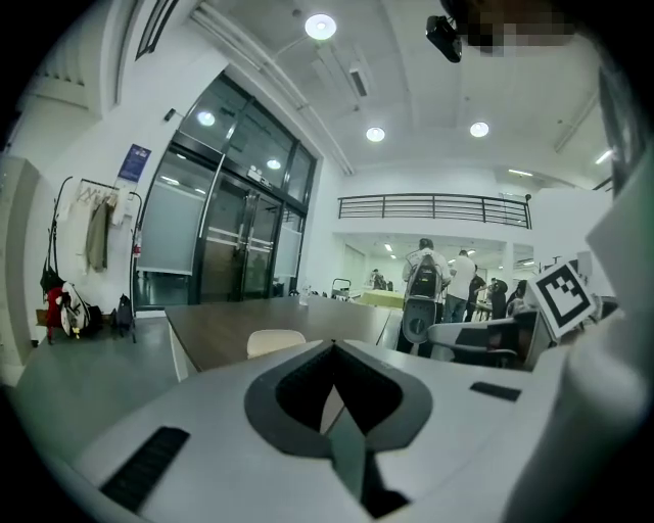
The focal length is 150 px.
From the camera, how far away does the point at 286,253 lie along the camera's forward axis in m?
3.809

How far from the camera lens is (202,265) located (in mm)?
2153

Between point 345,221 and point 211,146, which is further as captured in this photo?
point 345,221

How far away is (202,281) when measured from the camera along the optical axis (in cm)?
216.9

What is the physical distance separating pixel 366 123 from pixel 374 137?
1.496ft

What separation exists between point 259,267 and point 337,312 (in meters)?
2.640

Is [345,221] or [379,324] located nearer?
[379,324]

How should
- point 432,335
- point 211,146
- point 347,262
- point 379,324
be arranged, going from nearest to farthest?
point 432,335
point 379,324
point 211,146
point 347,262

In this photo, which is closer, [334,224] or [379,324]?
[379,324]

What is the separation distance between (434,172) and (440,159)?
0.505 meters

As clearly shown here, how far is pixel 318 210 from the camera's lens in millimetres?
4203

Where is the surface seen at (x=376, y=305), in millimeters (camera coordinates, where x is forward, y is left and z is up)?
(2191, -706, -624)

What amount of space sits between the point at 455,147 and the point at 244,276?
20.878 ft

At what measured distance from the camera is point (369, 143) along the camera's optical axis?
12.830 ft

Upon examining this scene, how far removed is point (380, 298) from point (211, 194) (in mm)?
3193

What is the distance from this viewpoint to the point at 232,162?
2222 millimetres

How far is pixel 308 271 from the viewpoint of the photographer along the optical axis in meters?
4.023

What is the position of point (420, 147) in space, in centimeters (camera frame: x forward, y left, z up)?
(349.7, -268.0, 340.9)

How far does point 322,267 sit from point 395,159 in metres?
4.232

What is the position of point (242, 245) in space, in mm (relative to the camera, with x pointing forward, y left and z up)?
(2772, 1674, 355)

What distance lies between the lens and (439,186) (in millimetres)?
3629

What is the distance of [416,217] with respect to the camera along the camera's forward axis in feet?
12.661

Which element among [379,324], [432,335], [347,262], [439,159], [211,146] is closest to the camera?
[432,335]
